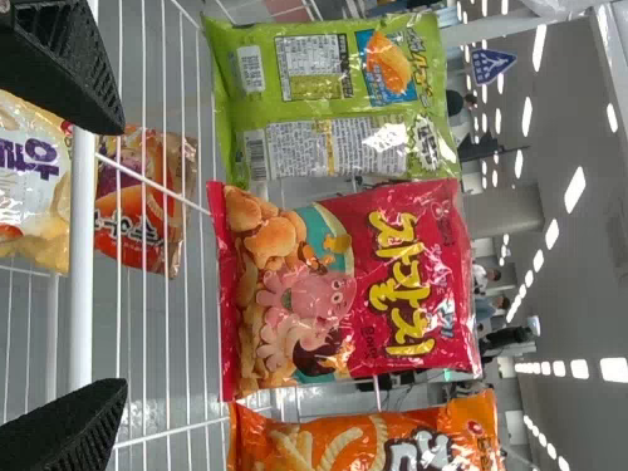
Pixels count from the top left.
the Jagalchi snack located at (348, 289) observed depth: 39.9 centimetres
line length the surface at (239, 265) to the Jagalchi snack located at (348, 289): 8.9 centimetres
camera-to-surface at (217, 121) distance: 44.7 centimetres
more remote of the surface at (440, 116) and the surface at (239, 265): the surface at (440, 116)
